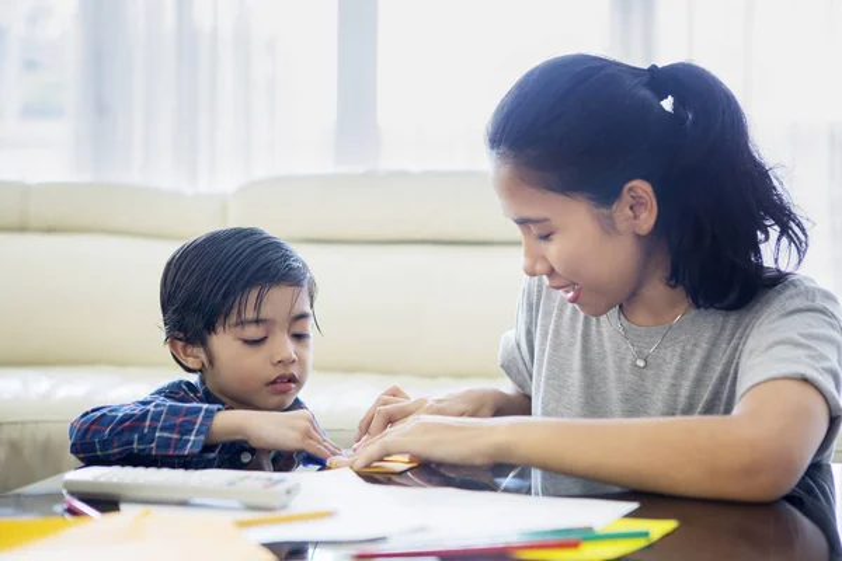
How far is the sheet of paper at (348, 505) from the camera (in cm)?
75.8
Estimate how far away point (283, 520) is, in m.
0.736
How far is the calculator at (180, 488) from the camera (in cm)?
81.0
